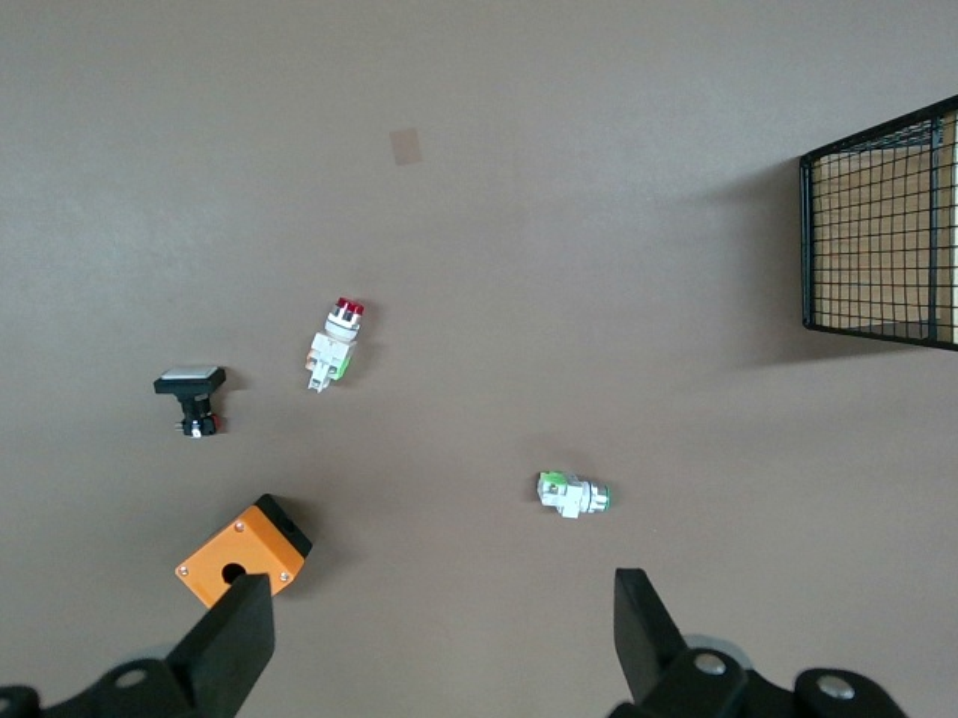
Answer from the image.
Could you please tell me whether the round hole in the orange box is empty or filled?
It looks empty.

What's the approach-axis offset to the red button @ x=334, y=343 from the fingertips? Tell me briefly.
13.5 in ahead.

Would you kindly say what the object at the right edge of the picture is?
A black wire mesh basket.

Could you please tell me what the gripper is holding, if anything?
It isn't holding anything.

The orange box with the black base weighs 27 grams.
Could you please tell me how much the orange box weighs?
27 grams.

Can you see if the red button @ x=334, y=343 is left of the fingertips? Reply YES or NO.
YES.

